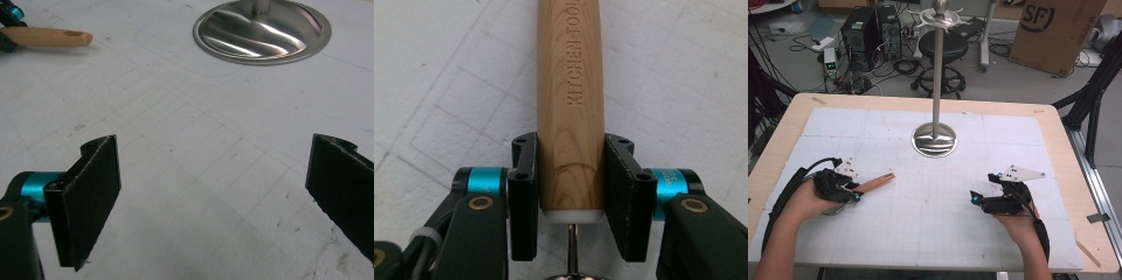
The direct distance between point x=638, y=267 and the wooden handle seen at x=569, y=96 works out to 2.6 in.
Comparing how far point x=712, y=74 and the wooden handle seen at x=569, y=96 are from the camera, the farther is point x=712, y=74.
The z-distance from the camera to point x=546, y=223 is 4.2 in.
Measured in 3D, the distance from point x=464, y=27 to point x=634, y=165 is 4.0 in.
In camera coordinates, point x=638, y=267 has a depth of 4.2 in.
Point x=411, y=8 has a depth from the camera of 5.3 in.
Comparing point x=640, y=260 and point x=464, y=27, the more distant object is point x=464, y=27.
